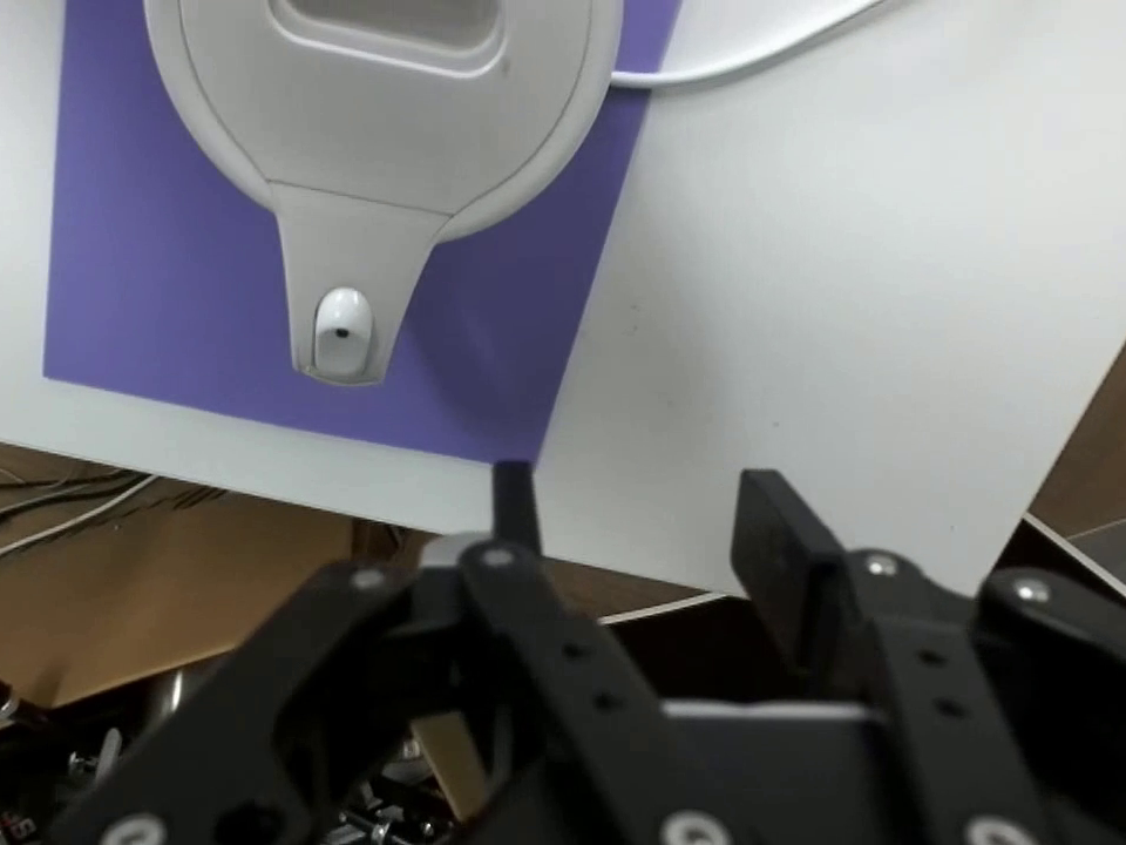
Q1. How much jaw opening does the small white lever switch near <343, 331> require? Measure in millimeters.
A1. 17

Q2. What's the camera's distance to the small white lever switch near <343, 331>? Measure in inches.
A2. 10.2

